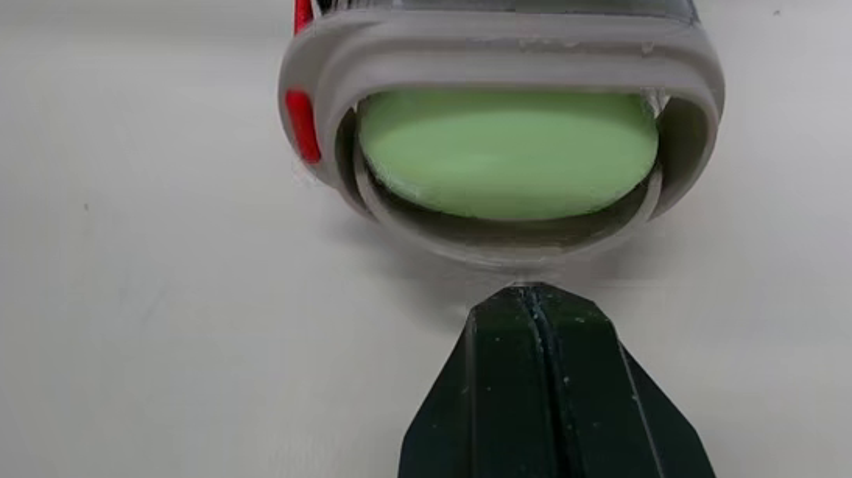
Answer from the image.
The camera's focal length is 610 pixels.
| object width the green soap bar at column 468, row 153 | 0.02m |
| the green soap bar at column 468, row 153 longest visible dimension | 0.05m |
